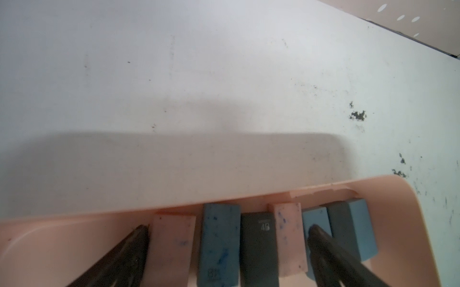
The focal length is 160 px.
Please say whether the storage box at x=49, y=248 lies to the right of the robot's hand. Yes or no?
No.
